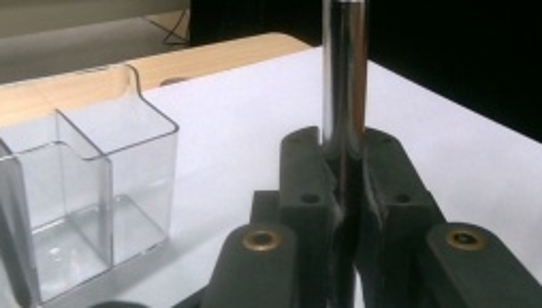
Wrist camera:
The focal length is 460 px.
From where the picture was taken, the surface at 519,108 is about 39 inches away.
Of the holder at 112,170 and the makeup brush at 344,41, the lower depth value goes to the makeup brush.
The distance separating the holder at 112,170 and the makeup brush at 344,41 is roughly 7 inches.
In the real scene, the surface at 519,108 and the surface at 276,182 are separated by 33 inches, point to point.
